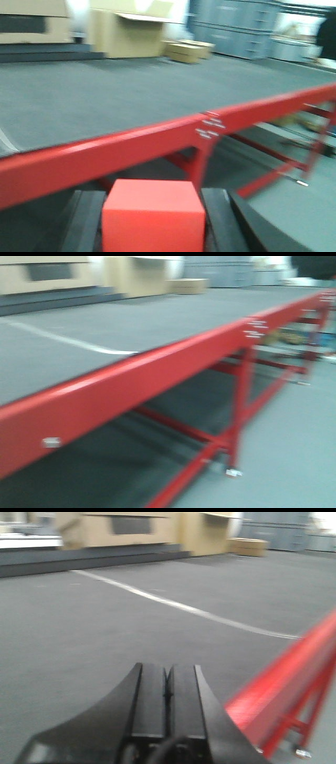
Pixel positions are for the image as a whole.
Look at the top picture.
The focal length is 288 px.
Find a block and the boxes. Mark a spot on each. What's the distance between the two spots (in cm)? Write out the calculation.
Block: at (154, 230), depth ≈ 9.5 cm
Boxes: at (131, 35), depth ≈ 163.9 cm
Difference across the image ≈ 57.6 cm
Depth difference = 163.9 - 9.5 = 154.4 cm
Straight-line distance = √(difference across the image² + depth difference²) = √(57.6² + 154.4²) = 164.8 cm
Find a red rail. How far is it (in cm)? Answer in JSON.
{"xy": [79, 160], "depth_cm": 68.9}
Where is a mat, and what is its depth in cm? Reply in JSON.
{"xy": [108, 93], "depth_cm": 107.4}
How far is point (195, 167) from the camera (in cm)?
104.5
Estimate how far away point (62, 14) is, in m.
1.352
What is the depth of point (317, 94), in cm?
149.0
